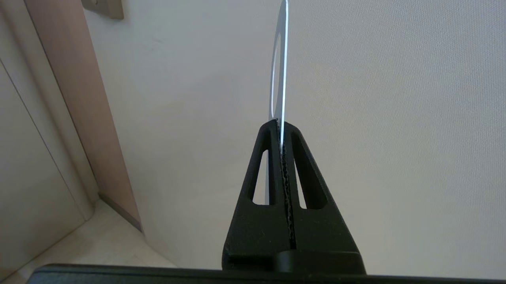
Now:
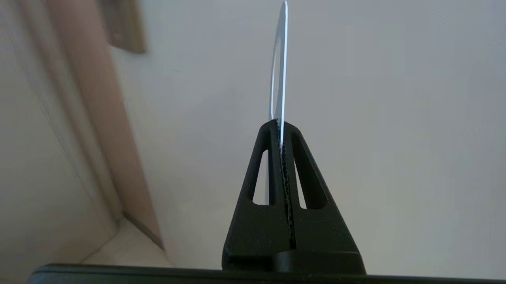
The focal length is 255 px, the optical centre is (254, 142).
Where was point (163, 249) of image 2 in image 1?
[141, 232]
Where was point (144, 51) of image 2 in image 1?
[122, 18]
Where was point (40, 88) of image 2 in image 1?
[3, 57]
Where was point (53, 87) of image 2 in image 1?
[20, 57]
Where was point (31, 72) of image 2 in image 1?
out of view
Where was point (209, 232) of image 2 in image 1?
[190, 214]
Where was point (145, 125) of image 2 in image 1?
[123, 101]
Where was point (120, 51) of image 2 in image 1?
[96, 18]
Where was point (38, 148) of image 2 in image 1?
[4, 123]
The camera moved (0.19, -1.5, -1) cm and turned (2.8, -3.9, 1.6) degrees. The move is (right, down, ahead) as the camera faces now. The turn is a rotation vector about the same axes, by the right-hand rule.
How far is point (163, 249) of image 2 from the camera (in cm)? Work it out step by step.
Match in image 1: (141, 232)
Lens distortion: small
Corrected for the turn = (141, 232) rotated by (-2.8, 3.9, -1.6) degrees = (162, 246)
Parallax in y = 246 - 249 = -3 px, too small to triangulate
Depth by eye ≈ 95.4 cm
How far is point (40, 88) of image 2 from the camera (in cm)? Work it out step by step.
Match in image 1: (3, 57)
Lens distortion: small
Corrected for the turn = (3, 57) rotated by (-2.8, 3.9, -1.6) degrees = (36, 82)
Parallax in y = 82 - 88 = -6 px, too small to triangulate
Depth by eye ≈ 67.9 cm
